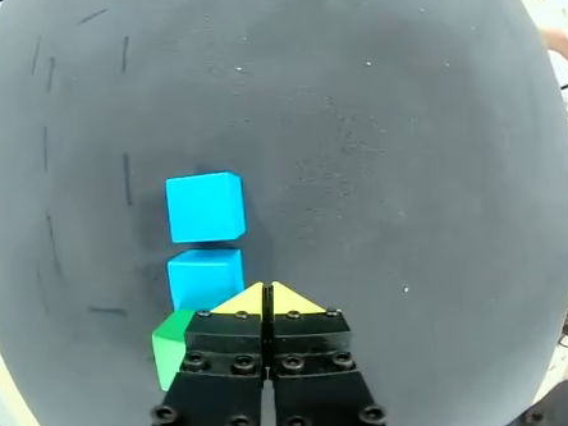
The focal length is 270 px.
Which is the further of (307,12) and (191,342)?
(307,12)

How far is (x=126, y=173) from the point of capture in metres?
0.143

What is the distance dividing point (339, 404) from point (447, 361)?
0.509 ft

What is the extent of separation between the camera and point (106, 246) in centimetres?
14.6

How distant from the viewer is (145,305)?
0.148 meters

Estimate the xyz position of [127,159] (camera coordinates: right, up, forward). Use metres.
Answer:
(-0.096, 0.031, 0.142)

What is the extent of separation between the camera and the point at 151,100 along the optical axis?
14.0 centimetres

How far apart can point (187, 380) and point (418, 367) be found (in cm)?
16.4

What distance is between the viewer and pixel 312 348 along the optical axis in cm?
7.7

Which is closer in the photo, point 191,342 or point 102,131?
point 191,342

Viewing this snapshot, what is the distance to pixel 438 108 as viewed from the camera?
5.43 inches

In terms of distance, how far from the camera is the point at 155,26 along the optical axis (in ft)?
0.445

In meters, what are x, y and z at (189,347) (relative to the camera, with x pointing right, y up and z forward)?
(-0.029, -0.044, 0.075)

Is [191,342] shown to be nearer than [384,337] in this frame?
Yes

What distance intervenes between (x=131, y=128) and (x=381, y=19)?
0.177 m

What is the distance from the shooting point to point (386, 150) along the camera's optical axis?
0.460ft

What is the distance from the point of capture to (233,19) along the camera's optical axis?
0.444 feet

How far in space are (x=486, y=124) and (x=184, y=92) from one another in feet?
0.652

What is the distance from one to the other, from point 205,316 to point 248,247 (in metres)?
0.063

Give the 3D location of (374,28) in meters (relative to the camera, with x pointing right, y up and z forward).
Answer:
(0.060, 0.115, 0.135)

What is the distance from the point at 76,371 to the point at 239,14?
12.41 inches
